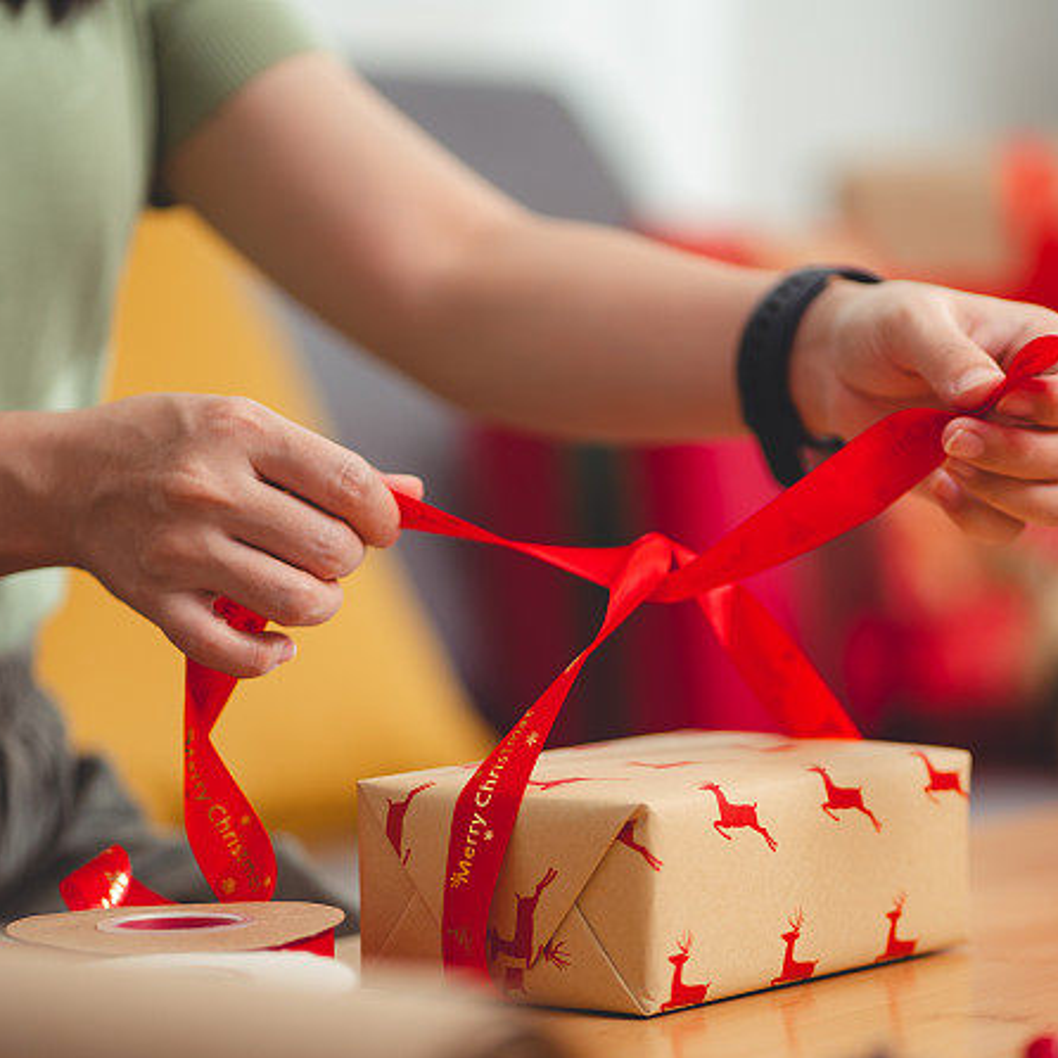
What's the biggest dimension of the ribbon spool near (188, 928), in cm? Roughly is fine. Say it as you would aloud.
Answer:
Ten centimetres
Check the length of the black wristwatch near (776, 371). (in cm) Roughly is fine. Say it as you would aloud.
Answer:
Eight centimetres
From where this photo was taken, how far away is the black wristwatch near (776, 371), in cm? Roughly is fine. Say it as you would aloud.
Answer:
One hundred twenty-seven centimetres
